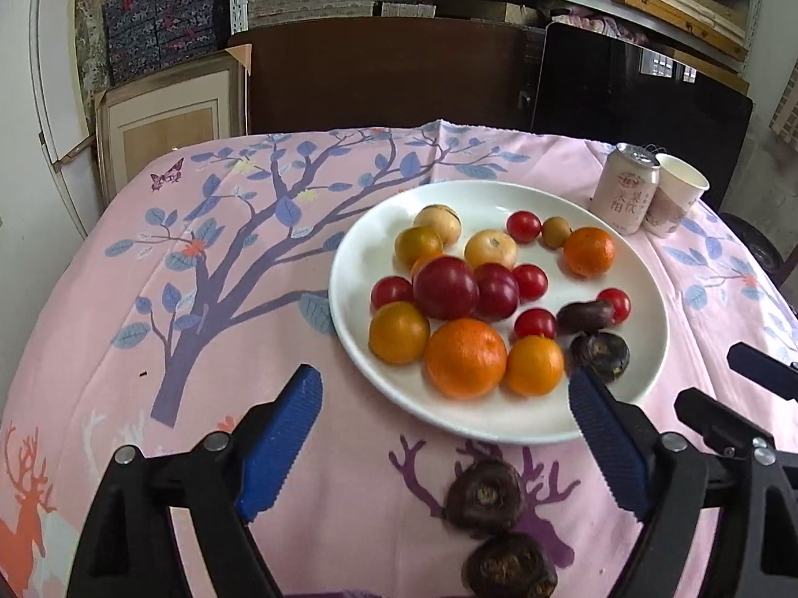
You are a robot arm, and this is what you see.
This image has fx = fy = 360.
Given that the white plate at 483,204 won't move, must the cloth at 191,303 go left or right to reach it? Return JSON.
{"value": "right"}

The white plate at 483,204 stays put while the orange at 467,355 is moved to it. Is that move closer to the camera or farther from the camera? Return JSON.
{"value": "farther"}

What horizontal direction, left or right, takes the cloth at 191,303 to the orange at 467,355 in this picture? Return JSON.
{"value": "right"}

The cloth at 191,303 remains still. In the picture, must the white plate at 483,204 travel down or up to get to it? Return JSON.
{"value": "down"}

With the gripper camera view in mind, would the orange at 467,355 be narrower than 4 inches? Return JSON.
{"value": true}

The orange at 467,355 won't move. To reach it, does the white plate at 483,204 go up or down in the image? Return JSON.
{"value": "down"}

